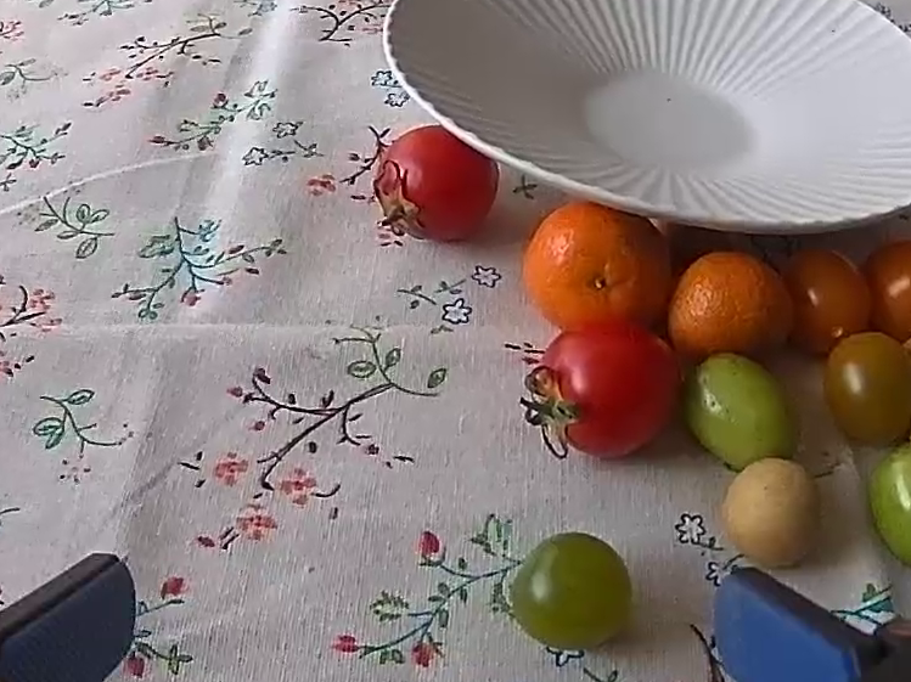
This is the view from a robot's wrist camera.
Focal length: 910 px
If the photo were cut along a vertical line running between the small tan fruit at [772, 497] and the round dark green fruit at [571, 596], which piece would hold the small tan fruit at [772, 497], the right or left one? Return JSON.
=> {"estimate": "right"}
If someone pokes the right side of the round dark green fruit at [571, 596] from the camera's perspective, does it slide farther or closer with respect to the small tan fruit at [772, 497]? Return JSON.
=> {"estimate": "farther"}
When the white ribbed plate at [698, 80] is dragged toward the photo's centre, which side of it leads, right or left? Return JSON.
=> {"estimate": "left"}
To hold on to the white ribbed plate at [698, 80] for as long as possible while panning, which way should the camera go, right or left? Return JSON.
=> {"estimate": "right"}
